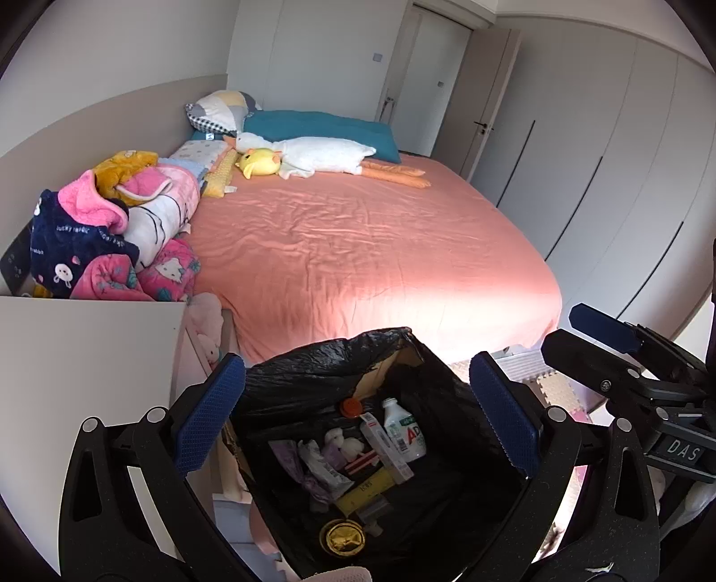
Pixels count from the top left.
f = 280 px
**distance the black trash bag located at (313, 381) and the white goose toy located at (313, 155)**
122.0 cm

**Between the orange sheet located at (358, 260) and the yellow box located at (365, 490), what's the distance?**
67.4 cm

**What is the distance between the camera and the yellow box located at (365, 490)?**
39.0 cm

**Which sits further from the lens, the point at (397, 348) or the black trash bag located at (313, 381)?**
the point at (397, 348)

**Identify whichever of the orange sheet located at (358, 260) and the white box located at (385, 448) lies farther from the camera.**
the orange sheet

